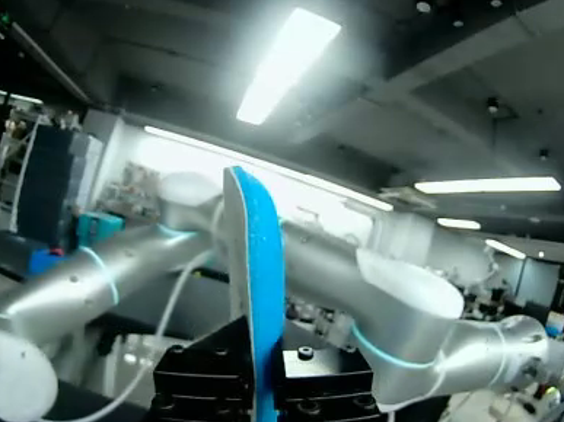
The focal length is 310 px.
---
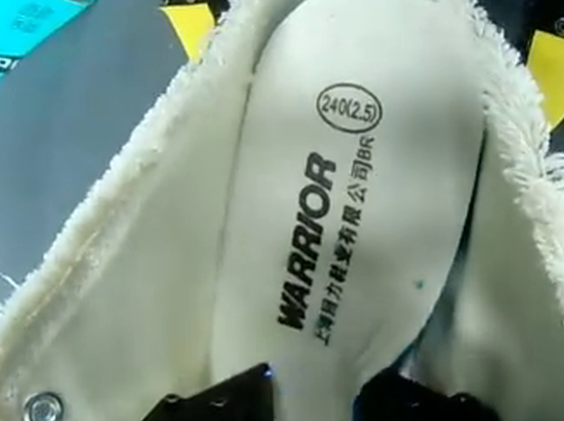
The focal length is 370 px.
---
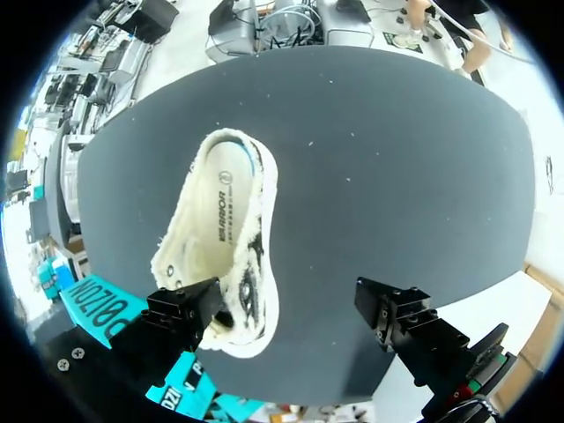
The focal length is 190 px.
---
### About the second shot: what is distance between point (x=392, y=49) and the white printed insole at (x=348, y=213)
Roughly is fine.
4 cm

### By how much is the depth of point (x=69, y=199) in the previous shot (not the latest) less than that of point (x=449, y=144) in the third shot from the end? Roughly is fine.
341 cm

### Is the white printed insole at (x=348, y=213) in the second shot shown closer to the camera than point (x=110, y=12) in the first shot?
yes

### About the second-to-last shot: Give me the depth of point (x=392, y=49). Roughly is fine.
8 cm

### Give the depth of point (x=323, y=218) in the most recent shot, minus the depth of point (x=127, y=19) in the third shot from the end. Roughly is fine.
-263 cm

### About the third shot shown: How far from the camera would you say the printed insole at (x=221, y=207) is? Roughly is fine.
17 cm

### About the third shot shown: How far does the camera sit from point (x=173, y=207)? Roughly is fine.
21 cm

